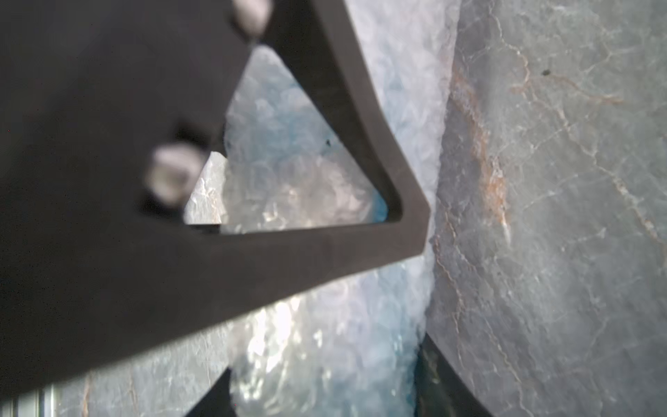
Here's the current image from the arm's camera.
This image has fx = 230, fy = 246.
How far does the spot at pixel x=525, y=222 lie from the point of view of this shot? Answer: approximately 108 mm
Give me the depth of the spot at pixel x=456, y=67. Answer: approximately 117 mm
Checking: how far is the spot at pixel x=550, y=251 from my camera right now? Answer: approximately 105 mm
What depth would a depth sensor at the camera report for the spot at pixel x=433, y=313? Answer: approximately 115 mm
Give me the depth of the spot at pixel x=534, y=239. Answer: approximately 107 mm
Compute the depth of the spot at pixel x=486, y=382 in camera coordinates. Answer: approximately 108 mm
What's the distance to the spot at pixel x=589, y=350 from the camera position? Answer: approximately 100 mm
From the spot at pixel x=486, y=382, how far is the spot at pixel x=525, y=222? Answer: approximately 71 mm
